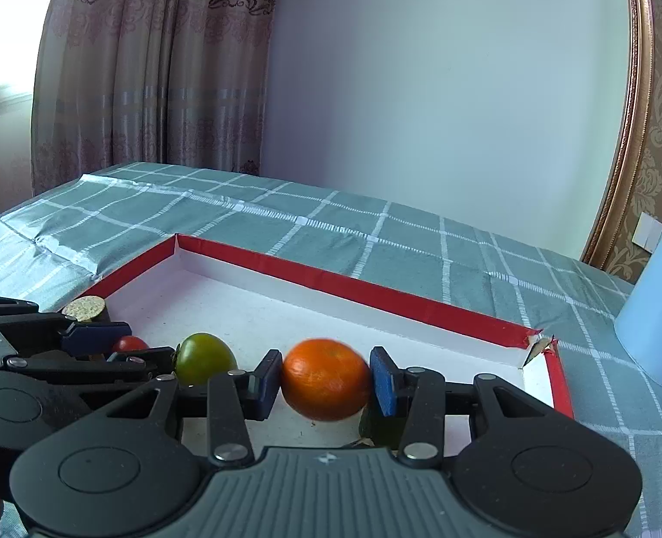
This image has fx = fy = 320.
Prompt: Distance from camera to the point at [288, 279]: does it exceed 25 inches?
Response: no

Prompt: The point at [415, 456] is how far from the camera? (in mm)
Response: around 54 millimetres

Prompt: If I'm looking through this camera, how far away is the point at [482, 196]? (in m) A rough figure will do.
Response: around 0.90 metres

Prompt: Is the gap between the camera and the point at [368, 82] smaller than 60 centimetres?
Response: no

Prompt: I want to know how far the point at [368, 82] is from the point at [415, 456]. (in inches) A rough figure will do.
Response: around 44 inches

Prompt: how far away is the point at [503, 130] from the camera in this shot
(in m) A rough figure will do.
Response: around 0.79 metres

